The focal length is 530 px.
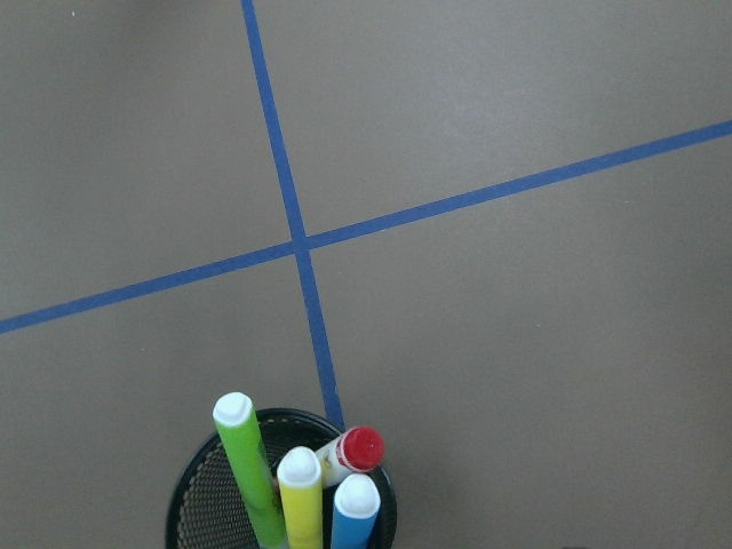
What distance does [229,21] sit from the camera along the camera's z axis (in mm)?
451

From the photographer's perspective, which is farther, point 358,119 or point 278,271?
point 358,119

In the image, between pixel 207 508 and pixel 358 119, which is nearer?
pixel 207 508

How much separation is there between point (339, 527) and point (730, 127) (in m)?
0.35

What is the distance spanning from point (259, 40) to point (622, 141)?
11.58 inches

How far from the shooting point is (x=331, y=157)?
0.39 meters

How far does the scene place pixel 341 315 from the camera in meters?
0.34

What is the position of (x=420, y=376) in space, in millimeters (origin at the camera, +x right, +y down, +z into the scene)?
(33, 63, 321)

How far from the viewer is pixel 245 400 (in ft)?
0.67

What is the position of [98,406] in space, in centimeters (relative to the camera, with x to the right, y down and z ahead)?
(-17.4, 8.7, 34.3)

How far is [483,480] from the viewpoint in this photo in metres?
0.29

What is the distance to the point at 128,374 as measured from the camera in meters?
0.35

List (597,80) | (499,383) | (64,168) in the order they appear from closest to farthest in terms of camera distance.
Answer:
(499,383)
(597,80)
(64,168)

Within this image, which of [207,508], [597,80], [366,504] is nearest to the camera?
[366,504]

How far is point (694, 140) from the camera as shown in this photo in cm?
35.2

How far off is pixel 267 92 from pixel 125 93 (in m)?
0.12

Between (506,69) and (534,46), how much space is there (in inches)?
1.16

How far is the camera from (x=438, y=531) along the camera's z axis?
0.29m

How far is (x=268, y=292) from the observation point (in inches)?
14.00

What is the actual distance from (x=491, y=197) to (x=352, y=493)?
0.767 ft

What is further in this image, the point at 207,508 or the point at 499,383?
the point at 499,383

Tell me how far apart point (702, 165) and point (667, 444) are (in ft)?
0.60

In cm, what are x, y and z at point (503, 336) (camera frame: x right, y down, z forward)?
(8.4, 3.9, 32.3)
